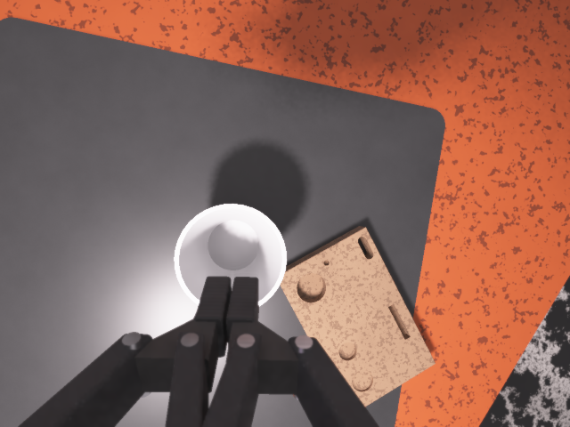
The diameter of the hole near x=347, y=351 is 1.7 centimetres.
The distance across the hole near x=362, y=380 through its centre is 2.1 centimetres.
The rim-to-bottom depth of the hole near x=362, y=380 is 0.3 centimetres.
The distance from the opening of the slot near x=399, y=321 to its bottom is 0.9 centimetres.
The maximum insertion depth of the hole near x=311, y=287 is 1.3 centimetres.
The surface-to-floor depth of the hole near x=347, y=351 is 0.5 centimetres.
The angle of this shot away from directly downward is 7°.
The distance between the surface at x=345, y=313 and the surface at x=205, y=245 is 14.3 centimetres.
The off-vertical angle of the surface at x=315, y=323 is 90°.
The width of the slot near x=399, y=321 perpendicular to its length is 0.6 centimetres.
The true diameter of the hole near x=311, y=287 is 2.7 centimetres.
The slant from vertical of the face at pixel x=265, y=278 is 7°.
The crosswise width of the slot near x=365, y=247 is 0.9 centimetres.
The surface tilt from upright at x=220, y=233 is 90°.
